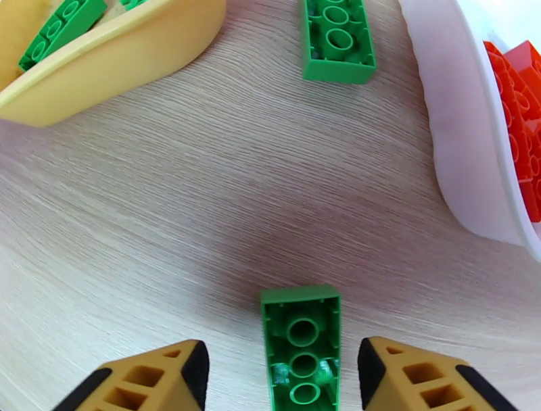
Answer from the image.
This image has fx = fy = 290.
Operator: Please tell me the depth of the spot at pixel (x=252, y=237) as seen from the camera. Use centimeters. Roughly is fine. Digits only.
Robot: 13
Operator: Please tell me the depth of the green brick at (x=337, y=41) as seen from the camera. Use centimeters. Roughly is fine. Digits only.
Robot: 11
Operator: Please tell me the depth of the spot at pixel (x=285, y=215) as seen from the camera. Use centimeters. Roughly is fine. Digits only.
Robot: 13
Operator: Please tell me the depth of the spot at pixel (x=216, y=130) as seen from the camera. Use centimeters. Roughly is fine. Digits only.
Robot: 13
